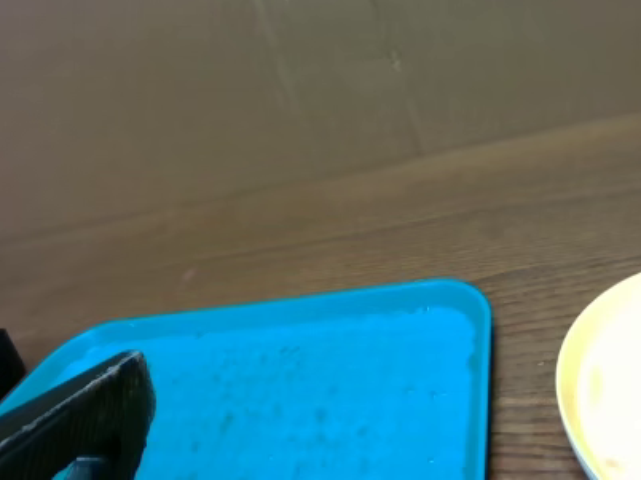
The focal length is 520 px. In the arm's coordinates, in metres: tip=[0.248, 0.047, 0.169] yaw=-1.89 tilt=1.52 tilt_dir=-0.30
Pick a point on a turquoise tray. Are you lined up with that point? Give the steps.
Turquoise tray: pixel (326, 385)
Spot straight below the gripper: below the image
Error right in the image ≈ -0.110 m
Error up in the image ≈ 0.181 m
Image right, in the arm's axes = (cos(yaw), sin(yaw)) = (cos(-1.89), sin(-1.89)) = (-0.314, -0.949)
Image up, in the arm's axes = (-sin(yaw), cos(yaw)) = (0.949, -0.314)
Move = error right × image right + error up × image up = -0.110 × (-0.314, -0.949) + 0.181 × (0.949, -0.314) = (0.206, 0.048) m
Target = tip + move = (0.248, 0.047) + (0.206, 0.048) = (0.454, 0.095) m
Length of the move = √(0.206² + 0.048²) = 0.212 m
Lined up (within 0.02 m)? 0.212 ≥ 0.02, so no
